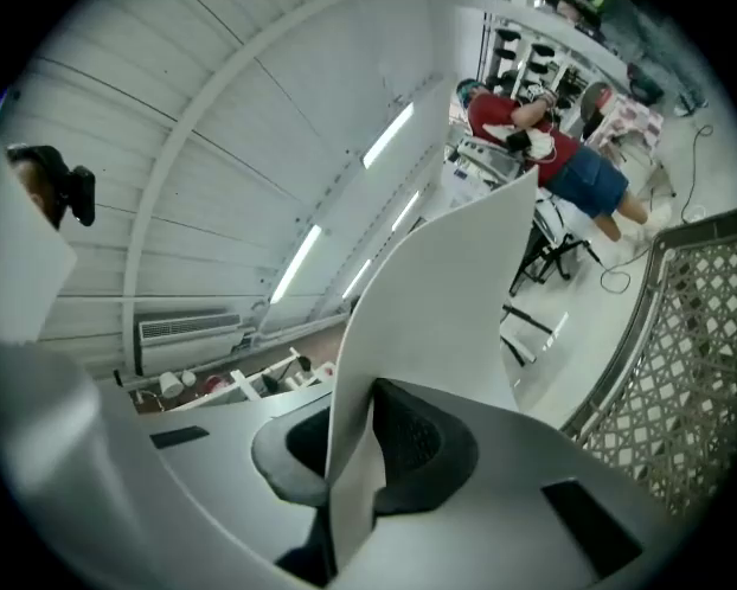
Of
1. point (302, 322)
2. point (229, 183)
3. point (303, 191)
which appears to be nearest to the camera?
point (229, 183)

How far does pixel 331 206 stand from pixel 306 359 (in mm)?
2284

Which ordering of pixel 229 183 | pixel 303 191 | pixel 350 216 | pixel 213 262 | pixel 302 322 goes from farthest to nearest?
pixel 302 322
pixel 350 216
pixel 303 191
pixel 213 262
pixel 229 183

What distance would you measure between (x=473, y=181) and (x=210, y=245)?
22.413 feet

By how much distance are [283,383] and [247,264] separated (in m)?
1.632

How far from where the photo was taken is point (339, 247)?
12.195ft

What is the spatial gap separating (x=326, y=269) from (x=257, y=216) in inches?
85.94

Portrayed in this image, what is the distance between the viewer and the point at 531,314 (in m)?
1.505

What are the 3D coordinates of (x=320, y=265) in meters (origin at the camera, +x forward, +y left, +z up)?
(3.614, 0.996, 0.602)

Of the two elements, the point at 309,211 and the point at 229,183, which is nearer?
the point at 229,183

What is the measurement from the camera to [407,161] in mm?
3438

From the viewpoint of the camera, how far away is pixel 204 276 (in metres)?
1.635

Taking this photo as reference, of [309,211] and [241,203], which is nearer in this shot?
[241,203]

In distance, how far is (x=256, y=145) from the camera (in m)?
1.199

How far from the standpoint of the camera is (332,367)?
2.906m

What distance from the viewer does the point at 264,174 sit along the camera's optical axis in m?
1.499

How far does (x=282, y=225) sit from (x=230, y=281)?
1.022 meters

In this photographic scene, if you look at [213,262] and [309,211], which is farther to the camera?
[309,211]

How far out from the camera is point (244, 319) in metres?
2.638

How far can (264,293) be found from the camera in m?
2.759

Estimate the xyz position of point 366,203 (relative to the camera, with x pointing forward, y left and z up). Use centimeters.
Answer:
(342.8, 3.6, 188.4)

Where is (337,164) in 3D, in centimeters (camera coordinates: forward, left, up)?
(216.1, 44.1, 183.8)

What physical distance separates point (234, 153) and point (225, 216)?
2.073 ft
